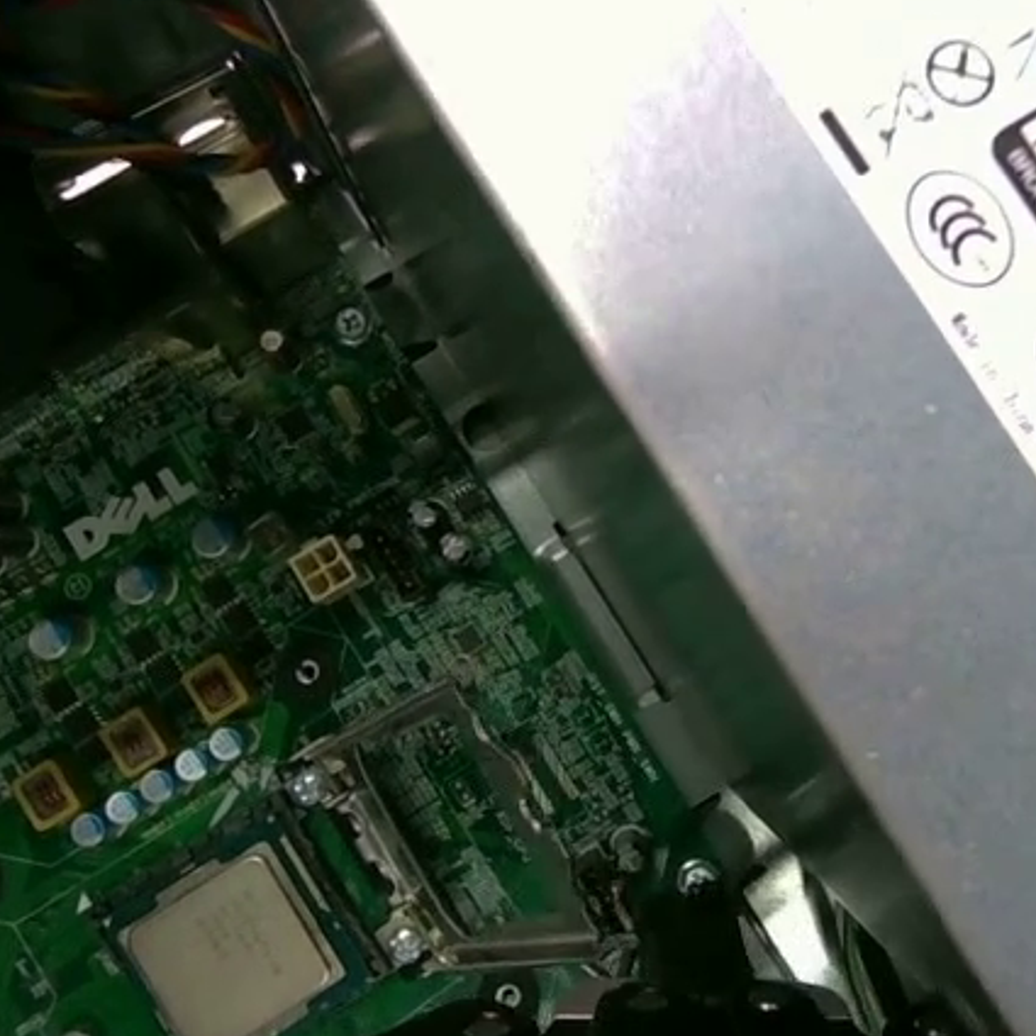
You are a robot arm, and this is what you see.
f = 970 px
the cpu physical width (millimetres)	33
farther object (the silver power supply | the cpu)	cpu
